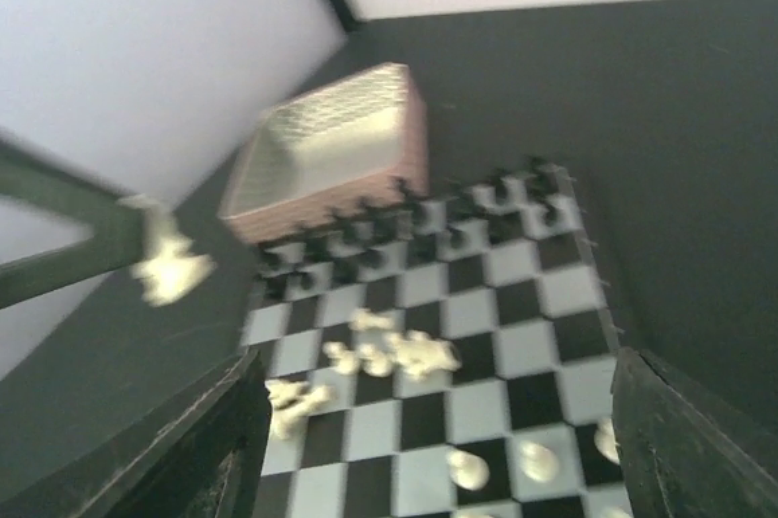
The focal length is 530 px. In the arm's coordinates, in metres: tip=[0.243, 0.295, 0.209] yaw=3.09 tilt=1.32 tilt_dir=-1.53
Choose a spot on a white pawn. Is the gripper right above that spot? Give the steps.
White pawn: at (470, 473)
Going straight down, the gripper lands: below the image
Offset right in the image ≈ -0.049 m
Offset up in the image ≈ 0.055 m
Image right, in the arm's axes = (cos(yaw), sin(yaw)) = (cos(3.09), sin(3.09)) = (-0.999, 0.052)
Image up, in the arm's axes = (-sin(yaw), cos(yaw)) = (-0.052, -0.999)
Move = offset right × image right + offset up × image up = -0.049 × (-0.999, 0.052) + 0.055 × (-0.052, -0.999) = (0.046, -0.057) m
Target = tip + move = (0.243, 0.295) + (0.046, -0.057) = (0.289, 0.238) m
Distance to move = √(0.046² + (-0.057)²) = 0.073 m
Lined up (within 0.02 m)? 0.073 ≥ 0.02, so no
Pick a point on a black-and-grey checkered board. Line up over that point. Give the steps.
Black-and-grey checkered board: at (517, 305)
Going straight down, the gripper lands: below the image
Offset right in the image ≈ -0.015 m
Offset up in the image ≈ 0.150 m
Image right, in the arm's axes = (cos(yaw), sin(yaw)) = (cos(3.09), sin(3.09)) = (-0.999, 0.052)
Image up, in the arm's axes = (-sin(yaw), cos(yaw)) = (-0.052, -0.999)
Move = offset right × image right + offset up × image up = -0.015 × (-0.999, 0.052) + 0.150 × (-0.052, -0.999) = (0.007, -0.151) m
Target = tip + move = (0.243, 0.295) + (0.007, -0.151) = (0.250, 0.144) m
Distance to move = √(0.007² + (-0.151)²) = 0.151 m
Lined up to begin with (within 0.02 m)? 0.151 ≥ 0.02, so no
